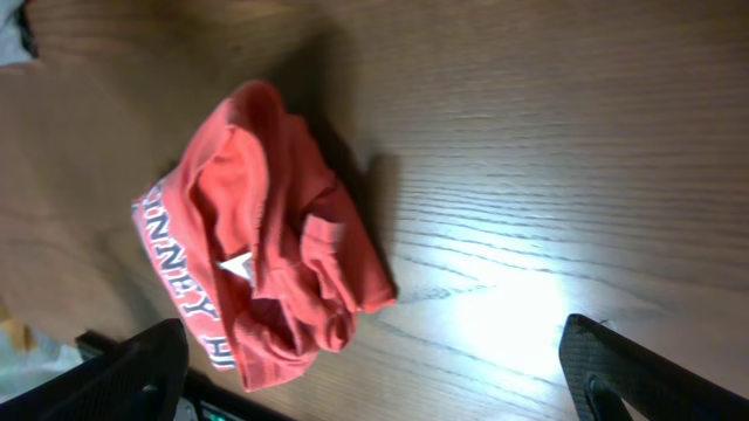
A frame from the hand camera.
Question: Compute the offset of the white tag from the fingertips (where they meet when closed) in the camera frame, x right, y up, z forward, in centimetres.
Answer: (-9.1, -0.3, 16.1)

